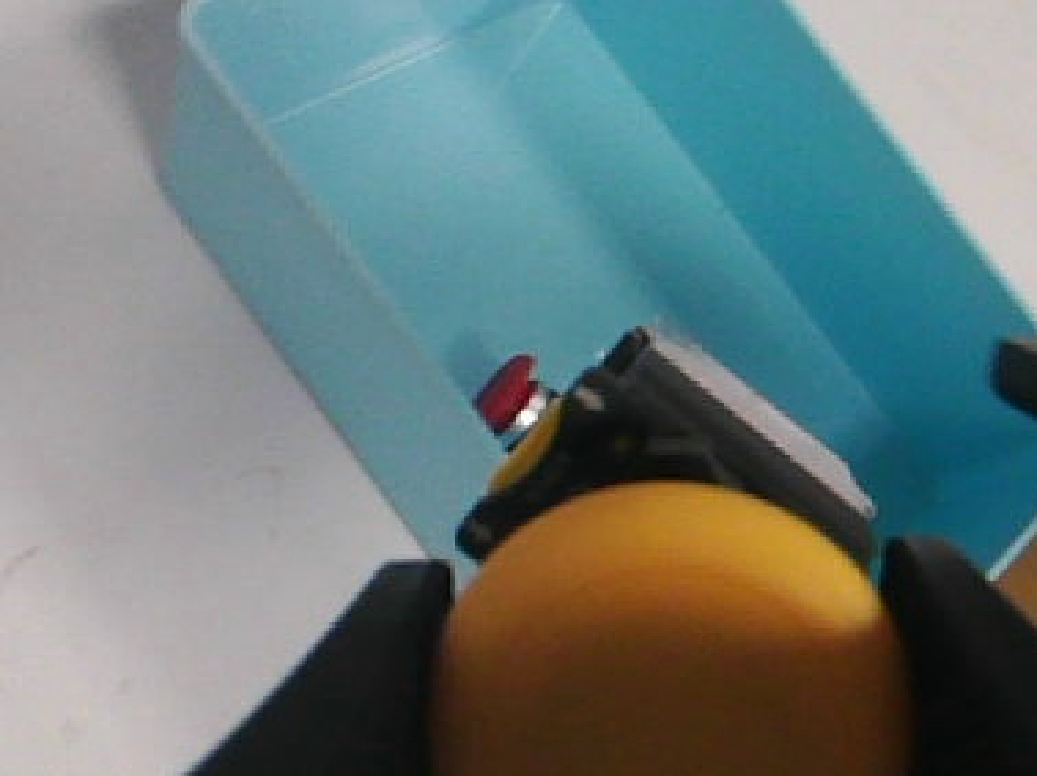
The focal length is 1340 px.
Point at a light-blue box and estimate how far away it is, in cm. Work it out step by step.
Position in the image: (522, 122)
Edges: (360, 456), (855, 91)
Span in the image = √((855 − 360)² + (456 − 91)²) = 615 px
True span ≈ 25.1 cm
Depth = focal length × true span / span in the image = 1340 × 25.1 / 615 = 54.7 cm
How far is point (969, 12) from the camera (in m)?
0.802
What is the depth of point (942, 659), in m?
0.103
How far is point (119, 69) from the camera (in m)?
0.524
